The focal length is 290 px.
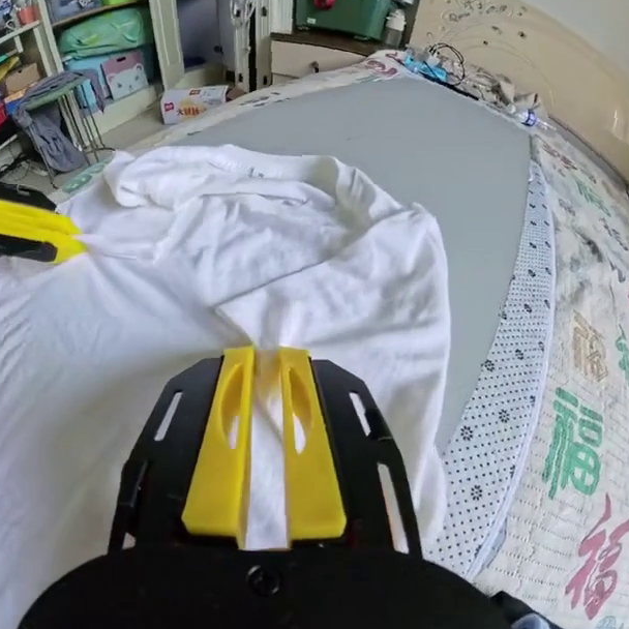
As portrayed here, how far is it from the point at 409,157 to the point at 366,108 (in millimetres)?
239

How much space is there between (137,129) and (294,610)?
7.729 feet

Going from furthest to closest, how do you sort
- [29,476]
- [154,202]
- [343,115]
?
[343,115] → [154,202] → [29,476]

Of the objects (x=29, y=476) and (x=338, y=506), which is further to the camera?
(x=29, y=476)

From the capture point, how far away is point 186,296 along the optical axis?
0.24m

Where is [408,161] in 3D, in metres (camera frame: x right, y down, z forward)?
(0.153, -0.244, 0.431)

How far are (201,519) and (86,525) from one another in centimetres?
18.0

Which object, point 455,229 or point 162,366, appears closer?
point 162,366

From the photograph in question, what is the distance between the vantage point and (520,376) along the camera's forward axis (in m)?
0.25

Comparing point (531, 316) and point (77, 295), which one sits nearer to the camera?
point (77, 295)

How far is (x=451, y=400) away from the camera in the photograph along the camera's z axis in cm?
22.4

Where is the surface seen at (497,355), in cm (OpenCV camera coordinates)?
(17.9, 3.4, 25.7)

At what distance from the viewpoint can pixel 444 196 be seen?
1.278ft

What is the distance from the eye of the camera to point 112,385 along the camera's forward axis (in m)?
0.18

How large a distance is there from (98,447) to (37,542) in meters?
0.10

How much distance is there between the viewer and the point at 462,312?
0.28 metres

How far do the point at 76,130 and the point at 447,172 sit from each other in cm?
212.0

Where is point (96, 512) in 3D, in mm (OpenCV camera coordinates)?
(-147, 133, 132)

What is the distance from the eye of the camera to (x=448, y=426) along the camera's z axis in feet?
0.69

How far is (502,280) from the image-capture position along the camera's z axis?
315 mm

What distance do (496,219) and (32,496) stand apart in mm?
615

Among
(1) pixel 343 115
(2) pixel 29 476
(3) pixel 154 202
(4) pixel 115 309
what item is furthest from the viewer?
(1) pixel 343 115

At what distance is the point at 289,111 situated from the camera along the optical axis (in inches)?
19.88
